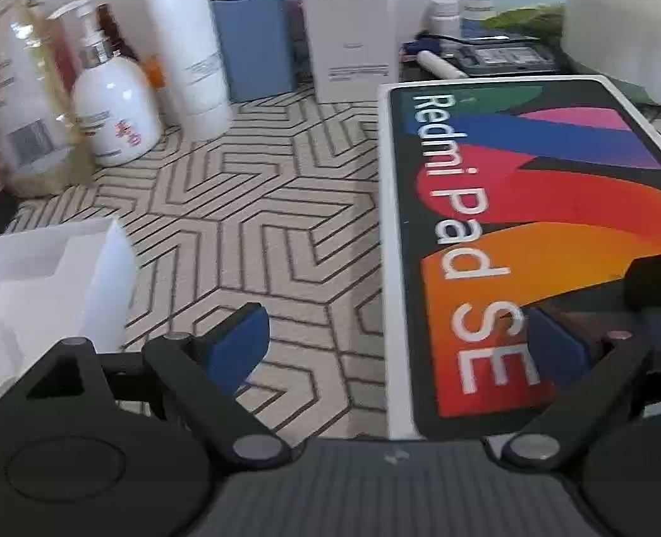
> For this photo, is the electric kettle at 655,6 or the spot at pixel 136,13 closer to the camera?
The electric kettle at 655,6
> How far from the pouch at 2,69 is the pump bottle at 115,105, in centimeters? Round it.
10 cm
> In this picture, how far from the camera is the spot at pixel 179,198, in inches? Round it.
13 in
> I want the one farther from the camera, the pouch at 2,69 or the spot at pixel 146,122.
The spot at pixel 146,122
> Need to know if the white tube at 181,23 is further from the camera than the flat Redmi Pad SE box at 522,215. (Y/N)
Y
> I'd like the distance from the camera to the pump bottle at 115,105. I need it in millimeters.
337 mm
